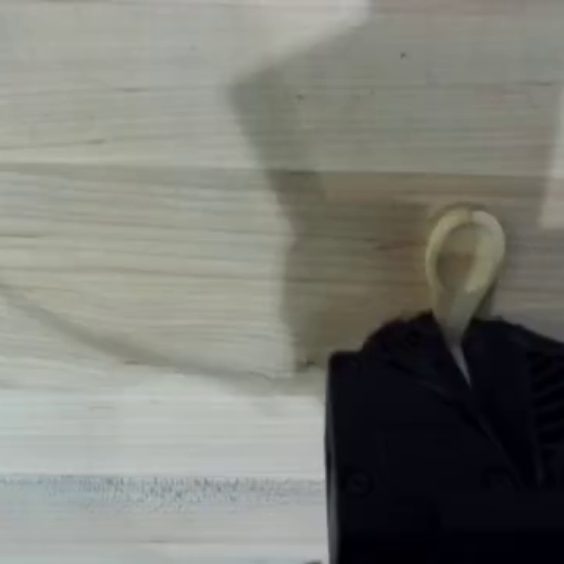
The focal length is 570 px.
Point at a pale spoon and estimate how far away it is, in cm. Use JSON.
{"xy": [464, 269], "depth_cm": 19.5}
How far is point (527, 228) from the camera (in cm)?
18.9
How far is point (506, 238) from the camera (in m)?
0.191
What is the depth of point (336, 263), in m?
0.195
